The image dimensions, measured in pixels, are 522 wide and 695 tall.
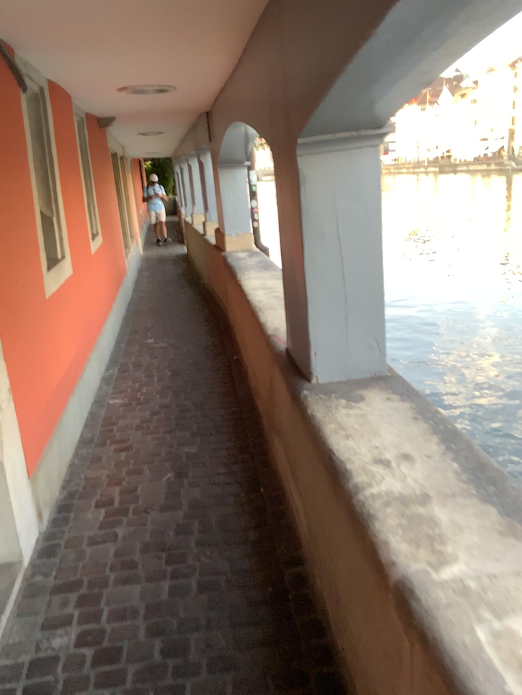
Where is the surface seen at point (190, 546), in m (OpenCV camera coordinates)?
(-0.29, 0.80, 2.27)

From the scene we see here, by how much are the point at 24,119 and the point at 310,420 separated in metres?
1.95

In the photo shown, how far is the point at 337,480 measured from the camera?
60.3 inches

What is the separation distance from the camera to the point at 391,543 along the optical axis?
122cm

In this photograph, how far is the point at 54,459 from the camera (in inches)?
109

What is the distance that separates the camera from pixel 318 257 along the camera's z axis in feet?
6.63

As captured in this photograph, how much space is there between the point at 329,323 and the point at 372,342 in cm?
20

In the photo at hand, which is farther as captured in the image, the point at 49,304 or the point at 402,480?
the point at 49,304

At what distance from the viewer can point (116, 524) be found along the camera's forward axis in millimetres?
2447

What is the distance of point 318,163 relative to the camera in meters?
1.93

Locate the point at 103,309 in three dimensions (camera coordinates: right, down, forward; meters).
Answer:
(-1.39, -0.32, 5.00)

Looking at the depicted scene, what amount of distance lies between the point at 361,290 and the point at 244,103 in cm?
160

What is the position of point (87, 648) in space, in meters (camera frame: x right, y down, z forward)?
(-0.55, 0.96, 1.79)

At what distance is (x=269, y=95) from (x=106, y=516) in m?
1.87

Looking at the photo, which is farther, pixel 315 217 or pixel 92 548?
pixel 92 548

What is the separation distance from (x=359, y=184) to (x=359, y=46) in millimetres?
798

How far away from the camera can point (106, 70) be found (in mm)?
3031

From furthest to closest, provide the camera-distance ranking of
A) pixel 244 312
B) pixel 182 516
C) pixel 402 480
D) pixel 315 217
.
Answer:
pixel 244 312
pixel 182 516
pixel 315 217
pixel 402 480

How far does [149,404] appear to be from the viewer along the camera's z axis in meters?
3.77

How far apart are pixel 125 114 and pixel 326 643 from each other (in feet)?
14.6

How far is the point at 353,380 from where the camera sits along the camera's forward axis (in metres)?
2.14

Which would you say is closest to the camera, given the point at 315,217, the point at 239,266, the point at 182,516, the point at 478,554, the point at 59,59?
the point at 478,554

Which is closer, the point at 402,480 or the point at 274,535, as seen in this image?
the point at 402,480
